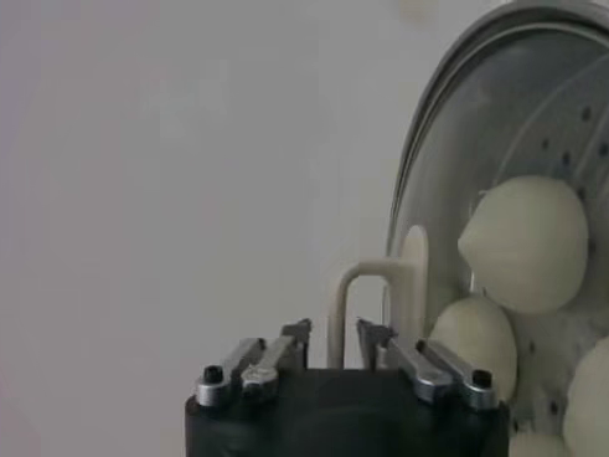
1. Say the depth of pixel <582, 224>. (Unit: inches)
Around 8.2 inches.
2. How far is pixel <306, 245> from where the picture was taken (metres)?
Around 0.525 metres.
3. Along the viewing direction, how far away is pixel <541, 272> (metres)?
The depth is 0.210 metres.
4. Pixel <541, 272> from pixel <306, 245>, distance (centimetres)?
I get 33.8 centimetres.
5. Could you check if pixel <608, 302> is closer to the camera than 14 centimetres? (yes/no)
No.
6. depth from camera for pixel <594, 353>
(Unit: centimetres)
Approximately 15.1 centimetres.
